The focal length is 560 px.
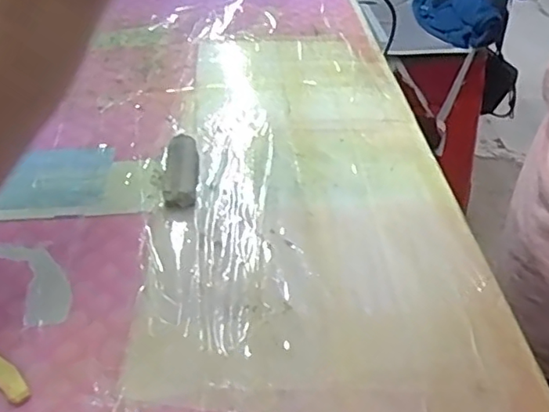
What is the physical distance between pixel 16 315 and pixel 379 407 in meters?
0.193

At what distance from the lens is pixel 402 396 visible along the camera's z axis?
0.265 metres

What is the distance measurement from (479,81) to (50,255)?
3.117 ft

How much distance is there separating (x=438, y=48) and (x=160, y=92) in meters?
0.720

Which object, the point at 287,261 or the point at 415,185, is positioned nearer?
the point at 287,261

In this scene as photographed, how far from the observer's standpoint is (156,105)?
472 mm

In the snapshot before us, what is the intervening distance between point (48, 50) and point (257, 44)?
13.49 inches

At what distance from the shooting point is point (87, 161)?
406 millimetres

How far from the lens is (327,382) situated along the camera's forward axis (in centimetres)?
27.1

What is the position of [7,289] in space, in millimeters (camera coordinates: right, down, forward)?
(-150, 47, 309)

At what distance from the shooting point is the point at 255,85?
48.9cm

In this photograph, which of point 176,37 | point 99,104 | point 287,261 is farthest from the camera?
point 176,37

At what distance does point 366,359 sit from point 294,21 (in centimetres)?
43.1

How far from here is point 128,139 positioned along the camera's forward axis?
1.427ft

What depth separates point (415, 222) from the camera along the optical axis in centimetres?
36.4

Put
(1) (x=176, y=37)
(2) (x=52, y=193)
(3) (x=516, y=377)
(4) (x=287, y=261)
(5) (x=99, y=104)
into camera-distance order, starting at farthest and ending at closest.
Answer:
(1) (x=176, y=37) → (5) (x=99, y=104) → (2) (x=52, y=193) → (4) (x=287, y=261) → (3) (x=516, y=377)

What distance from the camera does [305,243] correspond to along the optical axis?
13.64 inches

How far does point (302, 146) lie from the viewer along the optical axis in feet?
1.388

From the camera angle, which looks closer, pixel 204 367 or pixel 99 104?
pixel 204 367

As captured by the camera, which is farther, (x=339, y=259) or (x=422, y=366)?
(x=339, y=259)

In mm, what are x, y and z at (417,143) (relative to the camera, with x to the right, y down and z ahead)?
(108, -48, 437)

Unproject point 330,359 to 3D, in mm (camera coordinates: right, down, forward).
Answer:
(27, 76, 280)

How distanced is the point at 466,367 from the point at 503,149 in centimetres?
154.1
